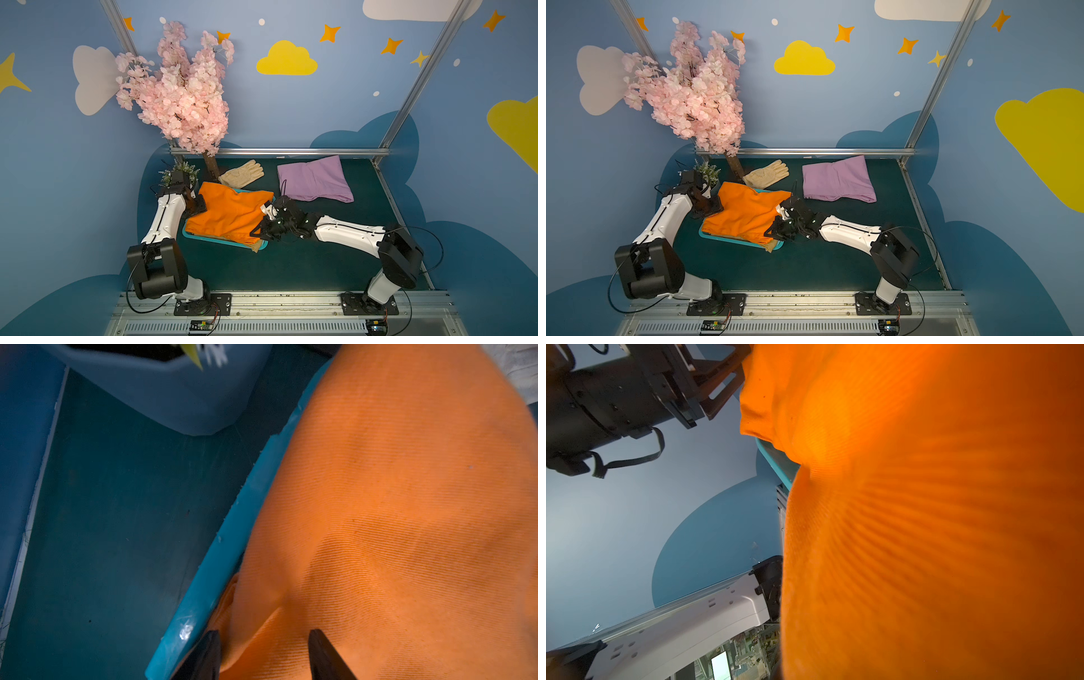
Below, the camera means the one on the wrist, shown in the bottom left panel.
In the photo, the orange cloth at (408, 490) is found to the right of the gripper.
